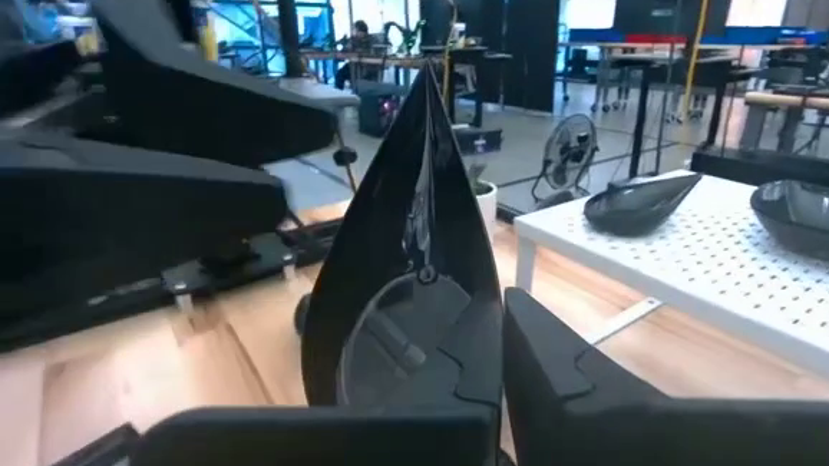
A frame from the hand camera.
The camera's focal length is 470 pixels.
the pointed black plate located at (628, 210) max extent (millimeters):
66
